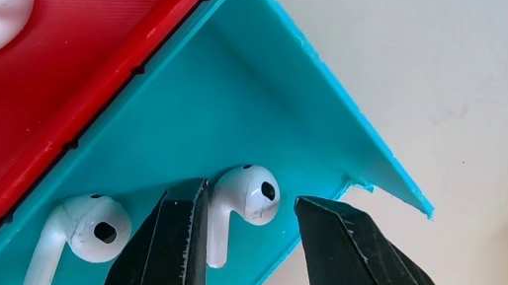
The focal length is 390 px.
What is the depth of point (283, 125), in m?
0.11
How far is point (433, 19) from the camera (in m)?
0.12
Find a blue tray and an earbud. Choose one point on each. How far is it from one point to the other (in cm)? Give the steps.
Blue tray: at (237, 91), depth: about 10.2 cm
Earbud: at (93, 224), depth: about 8.6 cm
Difference in the image plane: about 4.6 cm
Depth difference = 10.2 - 8.6 = 1.6 cm
Distance = sqrt(difference in the image plane^2 + depth difference^2) = sqrt(4.6^2 + 1.6^2) = 4.9 cm
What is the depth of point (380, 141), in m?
0.09
